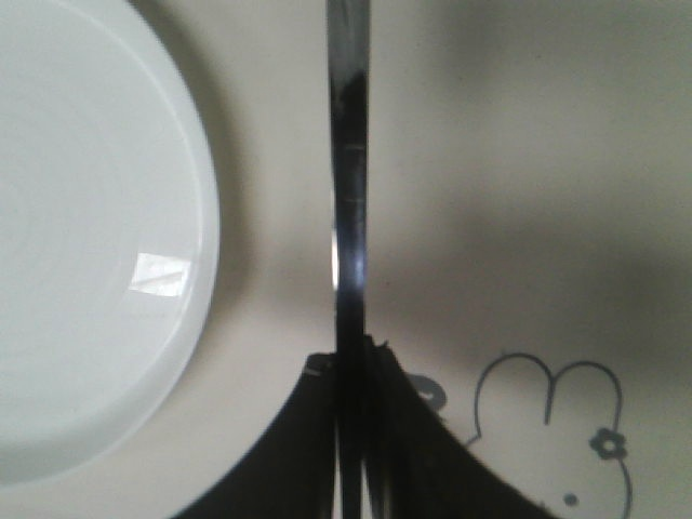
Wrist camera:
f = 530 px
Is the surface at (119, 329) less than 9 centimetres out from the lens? no
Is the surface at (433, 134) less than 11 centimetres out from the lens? no
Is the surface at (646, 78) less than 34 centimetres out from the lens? yes
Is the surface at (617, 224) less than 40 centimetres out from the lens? yes
